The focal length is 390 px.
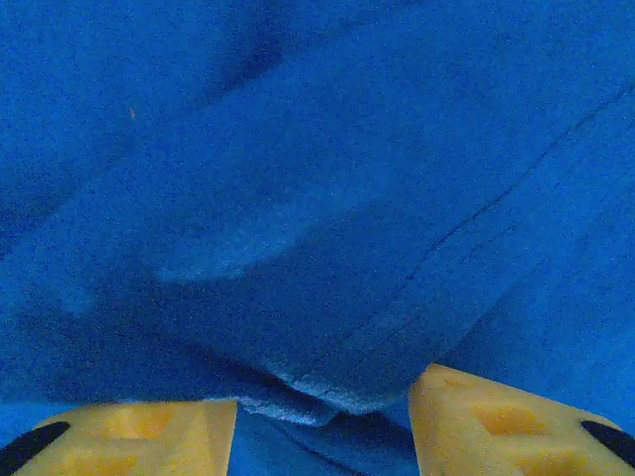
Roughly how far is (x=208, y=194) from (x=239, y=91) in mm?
19

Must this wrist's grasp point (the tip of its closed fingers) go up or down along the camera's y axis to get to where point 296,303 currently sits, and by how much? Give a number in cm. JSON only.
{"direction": "up", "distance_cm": 2.1}

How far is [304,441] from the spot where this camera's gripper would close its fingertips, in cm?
1.9

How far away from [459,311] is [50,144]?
90 mm

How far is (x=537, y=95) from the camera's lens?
70 millimetres

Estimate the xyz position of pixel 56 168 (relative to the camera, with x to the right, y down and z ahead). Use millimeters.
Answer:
(-52, -13, 76)

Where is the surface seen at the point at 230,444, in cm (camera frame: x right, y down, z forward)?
(-2.1, 4.8, 8.7)

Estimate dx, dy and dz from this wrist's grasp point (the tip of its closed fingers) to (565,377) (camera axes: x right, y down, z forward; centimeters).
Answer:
(6.1, 0.1, 0.4)

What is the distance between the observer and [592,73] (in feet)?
0.23

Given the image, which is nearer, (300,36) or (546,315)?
(300,36)

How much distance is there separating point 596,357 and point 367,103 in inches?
3.36

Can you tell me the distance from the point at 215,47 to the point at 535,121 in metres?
0.06

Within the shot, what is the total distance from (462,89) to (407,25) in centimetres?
1.5

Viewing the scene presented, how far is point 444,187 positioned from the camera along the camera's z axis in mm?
76

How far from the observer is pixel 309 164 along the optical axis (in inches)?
2.74

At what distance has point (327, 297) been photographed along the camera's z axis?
0.261 ft

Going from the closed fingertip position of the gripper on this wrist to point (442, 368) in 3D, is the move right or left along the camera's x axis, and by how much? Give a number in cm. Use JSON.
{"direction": "right", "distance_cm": 2.6}

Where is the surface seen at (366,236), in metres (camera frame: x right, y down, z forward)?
(0.009, 0.000, 0.077)

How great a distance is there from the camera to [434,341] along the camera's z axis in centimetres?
8.6

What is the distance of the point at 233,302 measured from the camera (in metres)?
0.08

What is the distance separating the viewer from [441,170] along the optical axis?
0.07 metres

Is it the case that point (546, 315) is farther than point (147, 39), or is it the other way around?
point (546, 315)

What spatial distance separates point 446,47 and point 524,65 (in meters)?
0.01

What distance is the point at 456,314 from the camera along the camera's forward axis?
8.5cm
